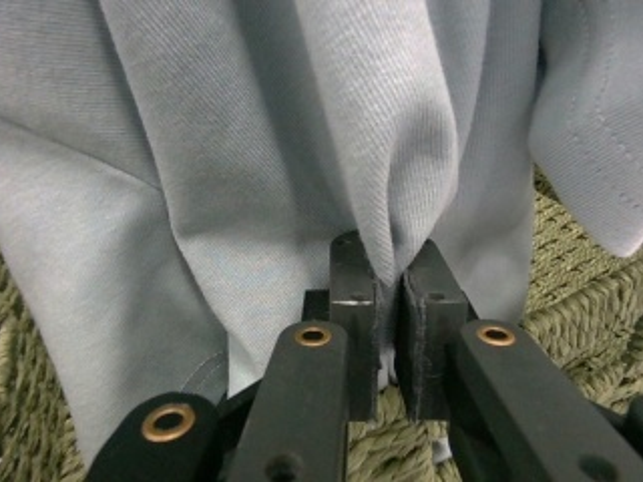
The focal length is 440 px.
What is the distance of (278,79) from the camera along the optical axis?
0.275ft

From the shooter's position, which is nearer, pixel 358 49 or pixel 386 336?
pixel 358 49

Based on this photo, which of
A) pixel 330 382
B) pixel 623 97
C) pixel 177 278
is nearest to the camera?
pixel 330 382

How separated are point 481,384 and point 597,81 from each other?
6.5 centimetres

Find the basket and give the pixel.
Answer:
(621, 302)

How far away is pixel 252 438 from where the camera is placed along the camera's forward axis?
0.166ft

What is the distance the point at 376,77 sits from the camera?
0.228 feet

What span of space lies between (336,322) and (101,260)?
0.056m

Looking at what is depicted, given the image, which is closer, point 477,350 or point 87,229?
point 477,350

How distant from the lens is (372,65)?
0.226 ft

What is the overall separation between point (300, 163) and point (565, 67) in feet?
0.199

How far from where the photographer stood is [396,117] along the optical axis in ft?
0.238

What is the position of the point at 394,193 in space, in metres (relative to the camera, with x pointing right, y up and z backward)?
(0.014, 0.009, -0.084)

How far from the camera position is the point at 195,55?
0.257 feet

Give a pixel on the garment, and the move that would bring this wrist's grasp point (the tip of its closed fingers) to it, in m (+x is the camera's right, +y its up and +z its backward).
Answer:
[320,141], offset (-0.015, 0.027, 0.023)

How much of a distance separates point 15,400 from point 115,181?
0.532 ft

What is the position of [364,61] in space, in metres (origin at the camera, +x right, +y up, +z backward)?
(0.007, 0.029, -0.069)

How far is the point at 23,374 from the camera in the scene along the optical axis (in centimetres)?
21.7

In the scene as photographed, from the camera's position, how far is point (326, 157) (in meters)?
0.089
